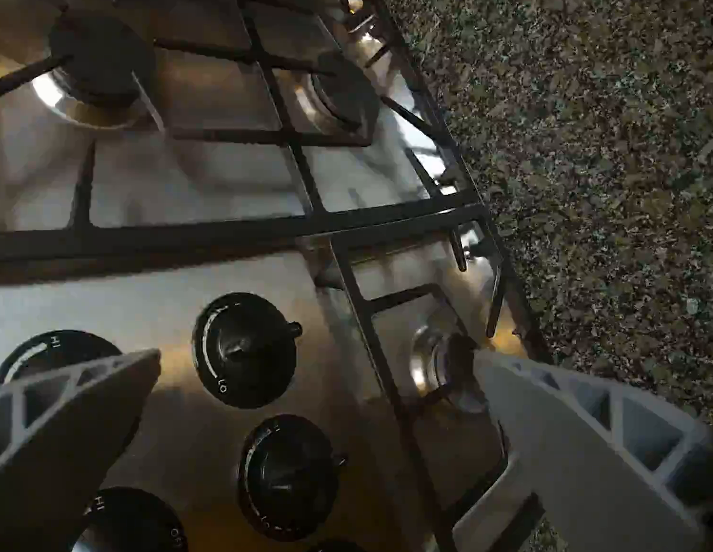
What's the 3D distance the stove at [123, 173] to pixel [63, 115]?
0.053 meters
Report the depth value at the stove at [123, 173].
0.276 meters
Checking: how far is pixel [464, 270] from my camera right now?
0.446 meters
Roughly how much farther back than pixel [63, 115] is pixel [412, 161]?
0.202 meters
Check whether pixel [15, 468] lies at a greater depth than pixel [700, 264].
no
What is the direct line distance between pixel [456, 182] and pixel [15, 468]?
0.476 meters
